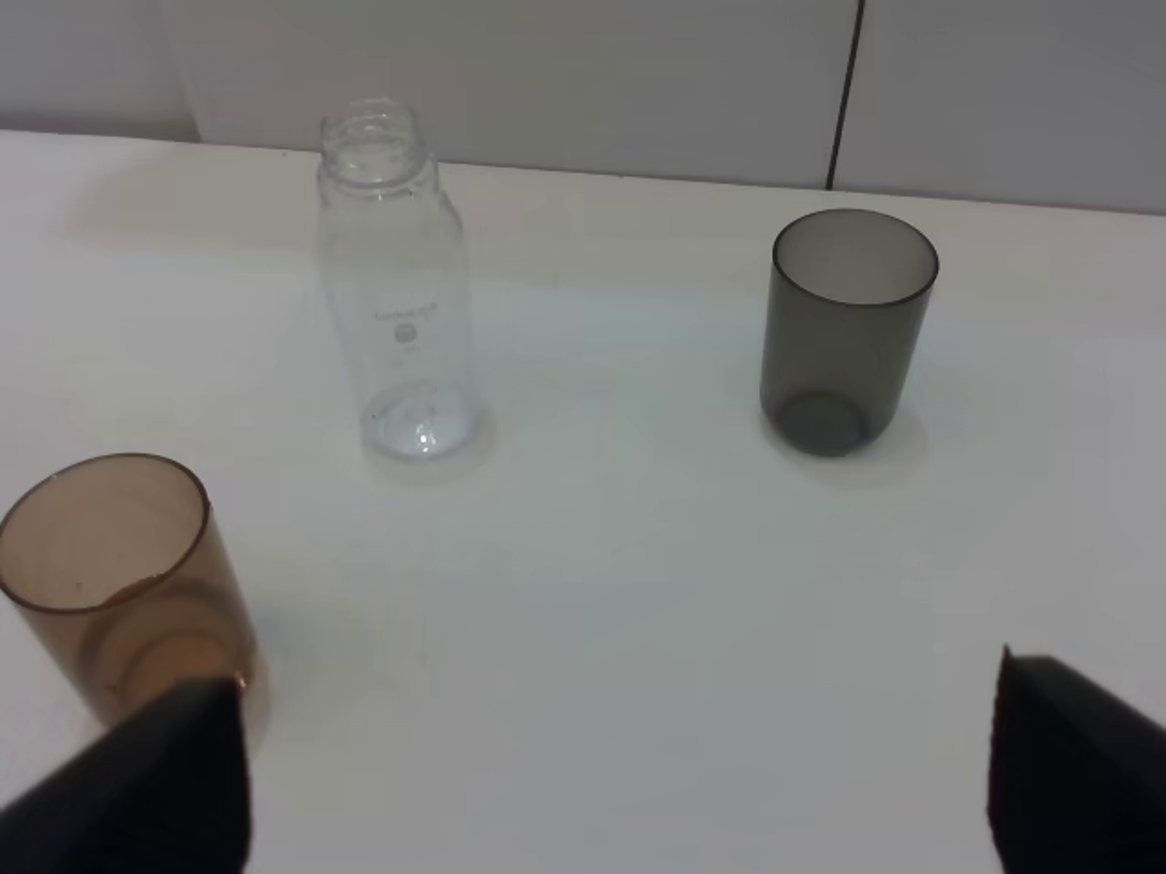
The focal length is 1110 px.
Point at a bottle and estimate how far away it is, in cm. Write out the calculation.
Pixel: (394, 272)
Opposite edges: (326, 288), (466, 268)
Size in pixels = sqrt((466 - 326)**2 + (288 - 268)**2) = 141 px
True size ~ 5.8 cm
Depth = focal length * true size / size in pixels = 1110 * 5.8 / 141 = 45.7 cm
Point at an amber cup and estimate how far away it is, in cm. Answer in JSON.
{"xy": [115, 565], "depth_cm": 42.2}
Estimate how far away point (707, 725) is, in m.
0.43
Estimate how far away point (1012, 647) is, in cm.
45.7
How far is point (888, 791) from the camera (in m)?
0.41
